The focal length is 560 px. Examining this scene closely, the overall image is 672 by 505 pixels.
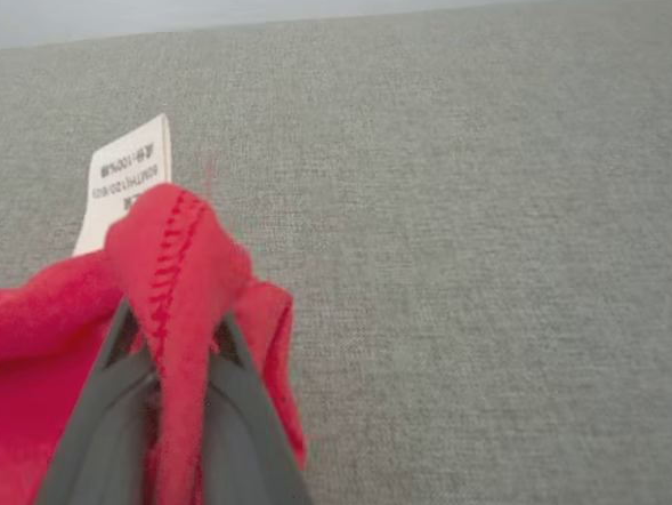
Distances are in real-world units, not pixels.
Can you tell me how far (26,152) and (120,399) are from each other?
0.183 metres

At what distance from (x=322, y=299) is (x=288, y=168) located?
0.063 meters

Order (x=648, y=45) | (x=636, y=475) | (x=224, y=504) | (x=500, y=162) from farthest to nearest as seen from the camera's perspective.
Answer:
(x=648, y=45), (x=500, y=162), (x=636, y=475), (x=224, y=504)

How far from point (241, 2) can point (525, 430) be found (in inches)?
16.15

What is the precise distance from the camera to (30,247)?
0.173m

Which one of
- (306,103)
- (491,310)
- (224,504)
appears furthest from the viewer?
(306,103)

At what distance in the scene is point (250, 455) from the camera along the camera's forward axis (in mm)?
65

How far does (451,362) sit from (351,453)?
0.037m

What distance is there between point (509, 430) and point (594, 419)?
0.069 feet

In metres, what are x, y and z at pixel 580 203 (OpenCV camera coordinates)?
(0.078, -0.016, 0.207)

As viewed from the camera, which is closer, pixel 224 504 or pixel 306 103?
pixel 224 504

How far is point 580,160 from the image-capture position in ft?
0.733

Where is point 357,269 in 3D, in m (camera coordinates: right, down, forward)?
(0.006, 0.005, 0.178)

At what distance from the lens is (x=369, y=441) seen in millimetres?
143

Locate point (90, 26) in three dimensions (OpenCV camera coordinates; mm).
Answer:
(-210, -197, 445)

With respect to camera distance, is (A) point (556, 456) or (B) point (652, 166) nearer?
(A) point (556, 456)

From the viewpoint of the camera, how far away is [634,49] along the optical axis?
293 mm

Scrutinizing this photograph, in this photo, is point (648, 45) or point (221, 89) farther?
point (648, 45)

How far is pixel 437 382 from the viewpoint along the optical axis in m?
0.155

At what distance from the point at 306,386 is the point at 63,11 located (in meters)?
0.432

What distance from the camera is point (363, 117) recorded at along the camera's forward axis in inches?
9.34

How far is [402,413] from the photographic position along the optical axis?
5.85 inches

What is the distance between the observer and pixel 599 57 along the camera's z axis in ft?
0.935
